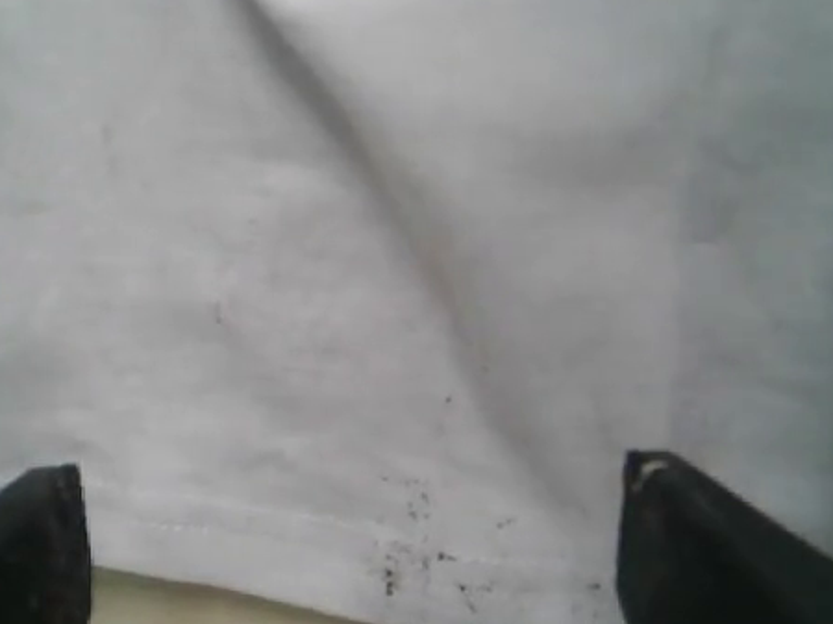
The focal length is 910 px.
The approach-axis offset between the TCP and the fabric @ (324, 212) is fifty-eight millimetres.
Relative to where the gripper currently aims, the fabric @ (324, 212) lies four millimetres left and twenty-six millimetres up.
